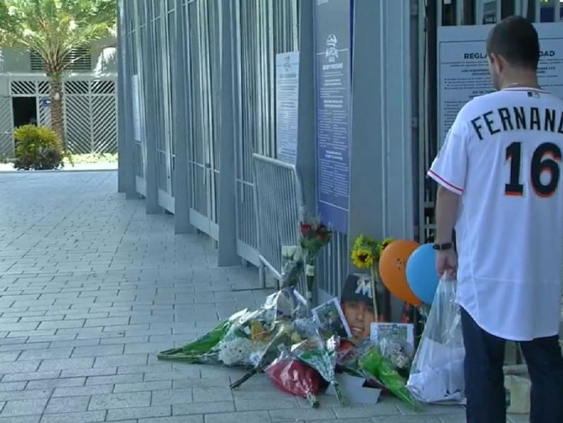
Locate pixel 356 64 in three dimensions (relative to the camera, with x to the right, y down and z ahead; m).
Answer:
(0.46, -0.90, 5.61)

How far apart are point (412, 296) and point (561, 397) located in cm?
149

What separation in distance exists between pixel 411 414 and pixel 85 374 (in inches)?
82.7

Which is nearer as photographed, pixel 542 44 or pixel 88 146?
pixel 542 44

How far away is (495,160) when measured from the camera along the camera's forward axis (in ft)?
11.9

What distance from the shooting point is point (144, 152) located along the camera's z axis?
1479 centimetres

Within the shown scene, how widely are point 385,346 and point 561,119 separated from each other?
2038 mm

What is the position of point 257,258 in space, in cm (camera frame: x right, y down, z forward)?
(-22, 43, 853)

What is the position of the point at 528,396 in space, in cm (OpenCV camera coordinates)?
(132, 98, 486)

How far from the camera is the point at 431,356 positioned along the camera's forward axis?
486cm

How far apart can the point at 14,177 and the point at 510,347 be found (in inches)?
687

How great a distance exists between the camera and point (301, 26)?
6.55 m

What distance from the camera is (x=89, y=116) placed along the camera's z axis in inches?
1134

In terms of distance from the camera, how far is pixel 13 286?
856cm

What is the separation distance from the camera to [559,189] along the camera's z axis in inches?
145

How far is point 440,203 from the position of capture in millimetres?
3802

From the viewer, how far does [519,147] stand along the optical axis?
362 centimetres

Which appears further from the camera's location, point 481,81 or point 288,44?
point 288,44

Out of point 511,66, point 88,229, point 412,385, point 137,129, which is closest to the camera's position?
point 511,66

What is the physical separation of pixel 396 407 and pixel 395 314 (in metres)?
0.81

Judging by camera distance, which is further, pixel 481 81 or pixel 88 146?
pixel 88 146

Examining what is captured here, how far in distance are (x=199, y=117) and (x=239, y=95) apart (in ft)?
6.99

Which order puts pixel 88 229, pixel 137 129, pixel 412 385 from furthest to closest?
pixel 137 129 → pixel 88 229 → pixel 412 385
